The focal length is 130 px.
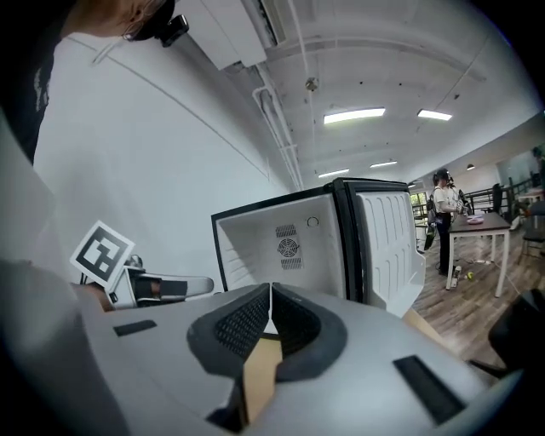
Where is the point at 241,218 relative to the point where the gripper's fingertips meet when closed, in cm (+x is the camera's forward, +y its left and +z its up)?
(27.6, 8.8, 5.4)

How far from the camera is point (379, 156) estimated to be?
3.402 meters

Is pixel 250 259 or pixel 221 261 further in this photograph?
pixel 250 259

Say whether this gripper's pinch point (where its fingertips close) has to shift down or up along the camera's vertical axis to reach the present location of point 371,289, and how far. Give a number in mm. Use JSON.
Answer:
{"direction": "down", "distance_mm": 101}

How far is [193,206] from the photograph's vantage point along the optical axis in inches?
26.09

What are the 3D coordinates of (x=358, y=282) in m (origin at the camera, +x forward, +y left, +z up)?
(0.226, -0.180, -0.134)

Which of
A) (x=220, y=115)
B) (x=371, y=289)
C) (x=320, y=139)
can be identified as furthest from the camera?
(x=320, y=139)

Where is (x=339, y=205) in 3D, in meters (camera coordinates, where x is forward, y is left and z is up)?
(0.255, -0.141, 0.028)

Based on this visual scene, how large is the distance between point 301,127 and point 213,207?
2.764 meters

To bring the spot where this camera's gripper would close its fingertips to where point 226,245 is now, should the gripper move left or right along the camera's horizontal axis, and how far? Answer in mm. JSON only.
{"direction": "left", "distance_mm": 151}

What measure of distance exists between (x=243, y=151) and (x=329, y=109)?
1.955 m

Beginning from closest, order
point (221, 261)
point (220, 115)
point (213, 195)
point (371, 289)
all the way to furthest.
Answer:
point (371, 289) → point (221, 261) → point (213, 195) → point (220, 115)

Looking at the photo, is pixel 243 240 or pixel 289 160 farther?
pixel 289 160

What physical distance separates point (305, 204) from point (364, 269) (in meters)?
0.202

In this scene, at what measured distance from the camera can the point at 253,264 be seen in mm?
544

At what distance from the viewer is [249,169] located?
1.522 m

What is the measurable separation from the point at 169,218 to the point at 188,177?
27.6 cm

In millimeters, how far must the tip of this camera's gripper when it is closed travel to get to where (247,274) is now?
432

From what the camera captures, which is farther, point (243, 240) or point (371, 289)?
point (243, 240)

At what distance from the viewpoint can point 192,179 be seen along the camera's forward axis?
2.204 feet

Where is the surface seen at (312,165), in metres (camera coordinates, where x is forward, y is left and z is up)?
(3.987, -1.334, 1.763)

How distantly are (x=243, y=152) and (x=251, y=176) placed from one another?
0.312 m

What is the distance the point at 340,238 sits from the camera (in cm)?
27.8

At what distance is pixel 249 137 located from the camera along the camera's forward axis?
166.6 centimetres

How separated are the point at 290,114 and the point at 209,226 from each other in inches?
102.66

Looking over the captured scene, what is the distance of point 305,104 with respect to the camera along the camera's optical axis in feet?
6.149

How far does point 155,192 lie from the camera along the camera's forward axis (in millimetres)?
454
